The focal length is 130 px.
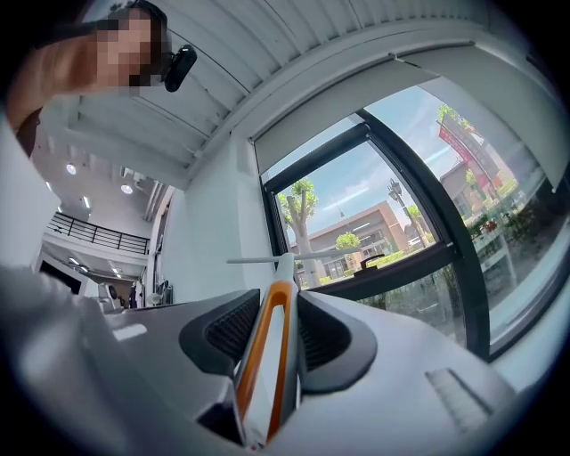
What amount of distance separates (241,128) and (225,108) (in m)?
0.362

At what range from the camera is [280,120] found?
115.0 cm

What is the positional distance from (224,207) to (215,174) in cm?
52.7

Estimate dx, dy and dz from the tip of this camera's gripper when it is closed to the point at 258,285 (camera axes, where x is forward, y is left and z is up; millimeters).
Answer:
(524, 110, -249)

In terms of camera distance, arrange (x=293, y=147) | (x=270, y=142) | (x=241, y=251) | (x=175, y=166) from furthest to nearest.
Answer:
(x=175, y=166), (x=270, y=142), (x=293, y=147), (x=241, y=251)

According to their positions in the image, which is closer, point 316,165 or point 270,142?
point 316,165

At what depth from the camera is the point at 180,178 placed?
1676mm

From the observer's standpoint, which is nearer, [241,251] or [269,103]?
[241,251]

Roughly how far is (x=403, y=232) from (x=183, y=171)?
2548mm

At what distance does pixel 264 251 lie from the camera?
0.772 meters

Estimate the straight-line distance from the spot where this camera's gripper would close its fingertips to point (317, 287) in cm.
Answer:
69.0

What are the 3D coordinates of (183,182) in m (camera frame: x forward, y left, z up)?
(1.722, 1.484, 0.641)

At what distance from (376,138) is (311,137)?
429mm

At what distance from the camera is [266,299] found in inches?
3.86

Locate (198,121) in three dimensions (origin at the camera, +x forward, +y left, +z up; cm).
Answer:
(119.9, 98.8, 121.2)

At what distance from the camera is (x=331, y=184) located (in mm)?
849

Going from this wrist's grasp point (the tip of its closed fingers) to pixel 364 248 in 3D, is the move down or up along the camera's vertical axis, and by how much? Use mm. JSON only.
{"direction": "down", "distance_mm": 76}

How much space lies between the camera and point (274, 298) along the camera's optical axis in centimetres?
10.0

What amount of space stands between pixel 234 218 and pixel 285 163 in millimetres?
637

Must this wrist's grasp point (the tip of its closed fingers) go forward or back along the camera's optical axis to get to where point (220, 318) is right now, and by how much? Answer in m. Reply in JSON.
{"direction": "back", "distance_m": 0.051}

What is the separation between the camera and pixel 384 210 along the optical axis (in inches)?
24.94

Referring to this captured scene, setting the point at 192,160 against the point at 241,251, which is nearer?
the point at 241,251

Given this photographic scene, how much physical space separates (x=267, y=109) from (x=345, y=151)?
91.6 cm

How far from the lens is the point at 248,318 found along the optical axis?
0.083 metres

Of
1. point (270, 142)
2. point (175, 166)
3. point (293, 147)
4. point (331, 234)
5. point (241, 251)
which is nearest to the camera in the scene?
point (241, 251)

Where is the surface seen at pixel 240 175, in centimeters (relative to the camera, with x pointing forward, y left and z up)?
(89.7, 29.9, 35.0)

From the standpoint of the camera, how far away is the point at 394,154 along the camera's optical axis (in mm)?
559
